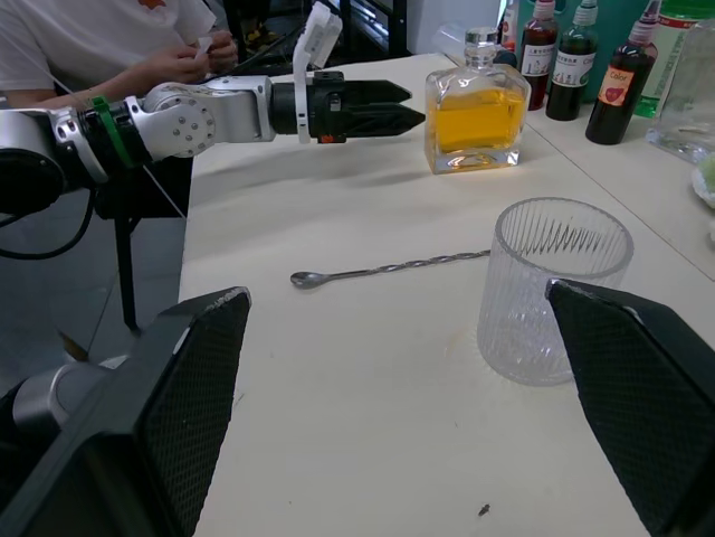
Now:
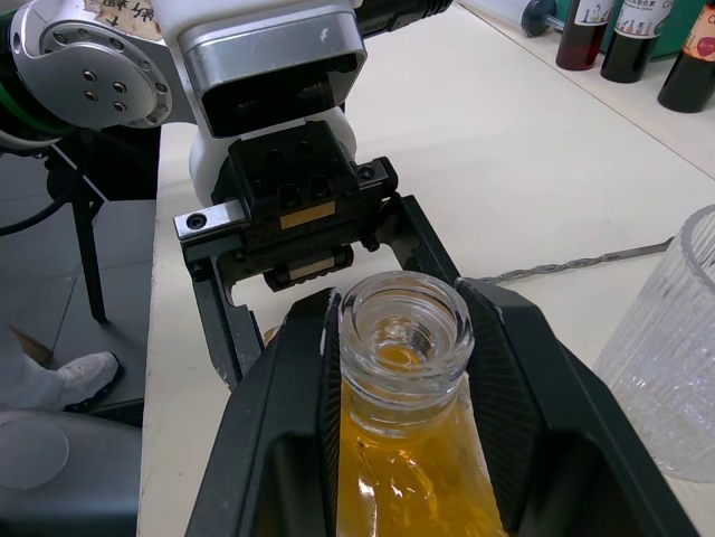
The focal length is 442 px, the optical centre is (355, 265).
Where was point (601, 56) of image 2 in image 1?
[546, 99]
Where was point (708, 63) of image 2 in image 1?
[615, 107]
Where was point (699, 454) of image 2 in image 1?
[531, 366]
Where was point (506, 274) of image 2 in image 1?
[436, 261]
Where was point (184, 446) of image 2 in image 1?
hidden
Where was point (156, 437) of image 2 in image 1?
hidden
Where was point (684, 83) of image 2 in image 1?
[601, 122]
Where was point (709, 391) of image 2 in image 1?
[517, 314]
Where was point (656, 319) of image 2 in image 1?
[492, 273]
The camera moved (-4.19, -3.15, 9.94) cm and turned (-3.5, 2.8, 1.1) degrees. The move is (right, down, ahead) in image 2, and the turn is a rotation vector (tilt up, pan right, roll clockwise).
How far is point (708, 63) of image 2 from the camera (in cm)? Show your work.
Same point in image 1: (615, 107)
Lens distortion: too large to triangulate
Depth: about 34.7 cm
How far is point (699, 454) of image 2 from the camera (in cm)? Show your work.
Same point in image 1: (531, 366)
Lens distortion: too large to triangulate
Depth: about 16.9 cm
